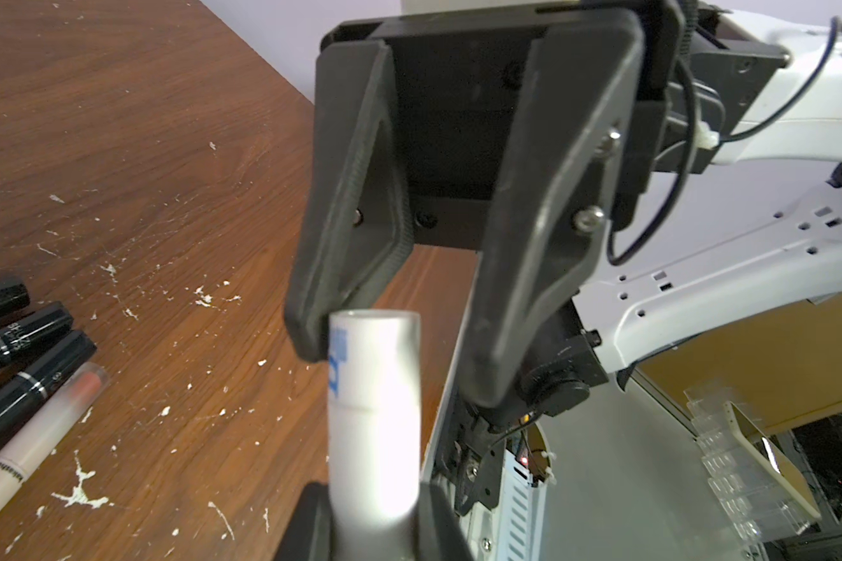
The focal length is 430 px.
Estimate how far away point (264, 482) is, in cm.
29.4
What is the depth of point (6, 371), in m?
0.249
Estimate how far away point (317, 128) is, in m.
0.106
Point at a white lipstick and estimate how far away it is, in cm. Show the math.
Location: (371, 384)
Edges: (328, 454), (420, 454)
Apparent span = 420 - 328 = 92 px
Physical span: about 1.8 cm
Distance = focal length * physical span / apparent span = 430 * 1.8 / 92 = 8.4 cm
